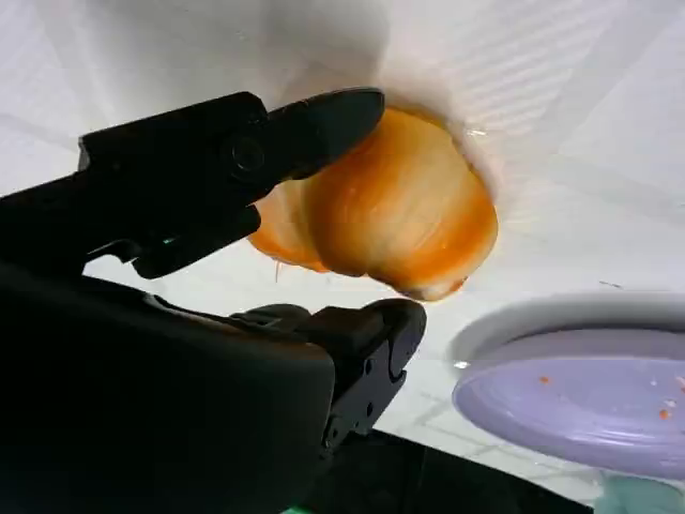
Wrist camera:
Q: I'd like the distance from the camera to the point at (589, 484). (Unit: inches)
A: 18.0 inches
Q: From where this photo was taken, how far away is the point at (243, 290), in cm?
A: 28.0 centimetres
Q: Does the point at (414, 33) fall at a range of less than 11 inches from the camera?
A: yes
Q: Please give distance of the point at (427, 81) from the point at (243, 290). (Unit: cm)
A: 19.1 centimetres
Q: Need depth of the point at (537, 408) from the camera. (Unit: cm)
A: 30.3 centimetres
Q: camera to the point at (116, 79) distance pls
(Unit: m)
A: 0.158 metres
